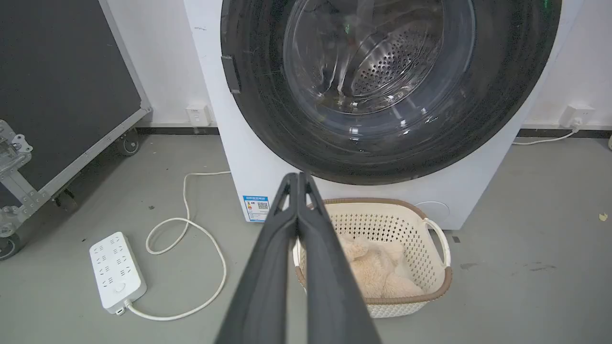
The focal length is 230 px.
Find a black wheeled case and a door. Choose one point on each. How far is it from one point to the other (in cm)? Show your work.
Black wheeled case: pixel (62, 86), depth ≈ 71.5 cm
Door: pixel (268, 95), depth ≈ 42.3 cm
Offset across the image ≈ 73.0 cm
Depth offset = 71.5 - 42.3 = 29.2 cm
Distance = √(offset across the image² + depth offset²) = √(73.0² + 29.2²) = 78.6 cm
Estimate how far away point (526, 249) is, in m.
0.616
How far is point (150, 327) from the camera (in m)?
0.515
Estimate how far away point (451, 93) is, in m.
0.404
